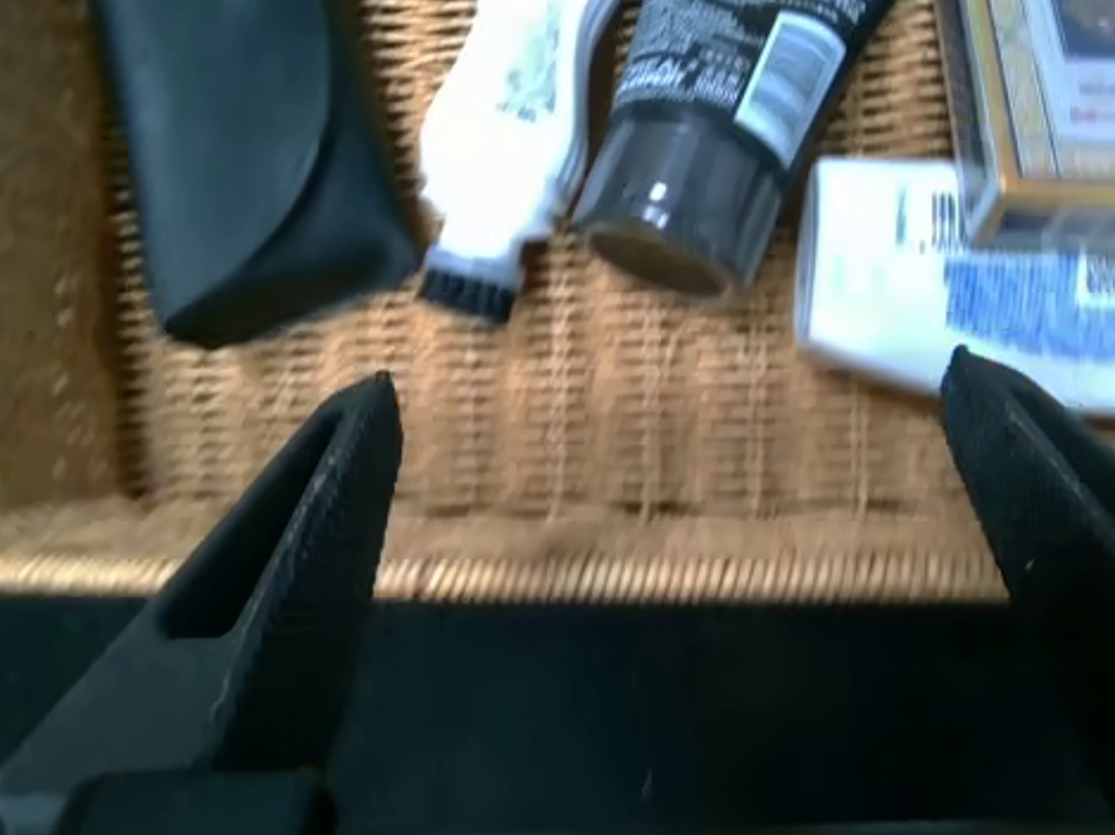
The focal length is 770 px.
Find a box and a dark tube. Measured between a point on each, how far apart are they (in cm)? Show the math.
Box: at (1111, 96), depth ≈ 16.5 cm
Dark tube: at (721, 120), depth ≈ 18.1 cm
Offset across the image ≈ 8.3 cm
Depth offset = 18.1 − 16.5 = 1.6 cm
Straight-line distance = √(offset across the image² + depth offset²) = √(8.3² + 1.6²) = 8.5 cm
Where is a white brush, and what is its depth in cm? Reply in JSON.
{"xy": [505, 132], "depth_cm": 20.6}
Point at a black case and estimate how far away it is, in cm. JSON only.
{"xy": [231, 153], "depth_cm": 20.2}
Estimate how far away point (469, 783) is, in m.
0.238
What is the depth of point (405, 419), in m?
0.234
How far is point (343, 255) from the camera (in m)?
0.215
